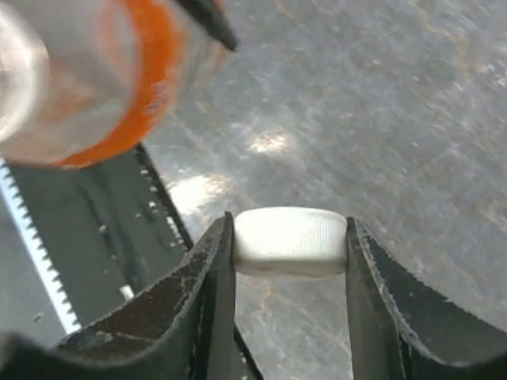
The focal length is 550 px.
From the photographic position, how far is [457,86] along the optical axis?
0.491 m

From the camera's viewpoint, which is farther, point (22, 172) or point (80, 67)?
point (22, 172)

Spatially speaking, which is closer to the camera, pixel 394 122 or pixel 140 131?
pixel 140 131

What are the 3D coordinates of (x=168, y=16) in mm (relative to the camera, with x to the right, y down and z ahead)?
(-23, -48, 152)

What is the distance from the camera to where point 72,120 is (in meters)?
0.137

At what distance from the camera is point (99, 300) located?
0.507 m

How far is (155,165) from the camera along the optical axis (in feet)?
1.707

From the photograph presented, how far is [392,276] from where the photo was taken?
101mm

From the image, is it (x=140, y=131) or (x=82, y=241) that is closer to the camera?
(x=140, y=131)

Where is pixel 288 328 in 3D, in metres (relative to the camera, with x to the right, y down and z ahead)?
(0.031, 0.119, 0.483)

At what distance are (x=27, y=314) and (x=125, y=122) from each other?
0.423m

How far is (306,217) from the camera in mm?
135

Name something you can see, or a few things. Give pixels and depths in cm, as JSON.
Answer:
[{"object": "orange bottle", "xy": [37, 48], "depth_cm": 11.1}, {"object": "tabletop", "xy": [416, 98], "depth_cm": 49.5}, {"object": "white cap", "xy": [291, 242], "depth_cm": 13.4}]

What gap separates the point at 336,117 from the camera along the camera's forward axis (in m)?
0.503

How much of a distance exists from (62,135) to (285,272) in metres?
0.065

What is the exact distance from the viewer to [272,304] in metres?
0.487

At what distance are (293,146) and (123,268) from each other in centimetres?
18.7

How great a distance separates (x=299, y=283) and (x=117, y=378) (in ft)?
1.495
